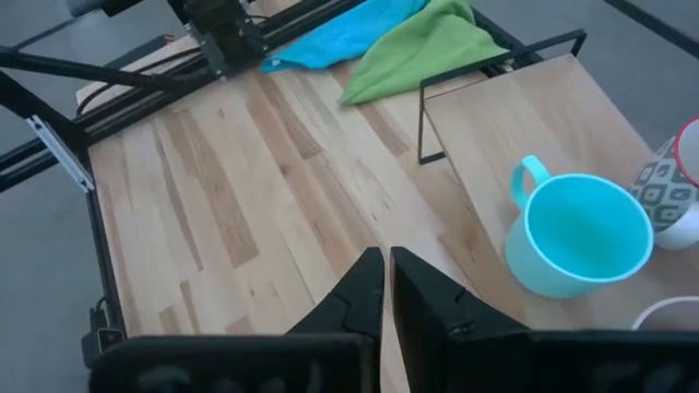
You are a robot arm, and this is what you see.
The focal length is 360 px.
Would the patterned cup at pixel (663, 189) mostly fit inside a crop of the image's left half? no
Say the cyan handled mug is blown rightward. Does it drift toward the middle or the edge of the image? the edge
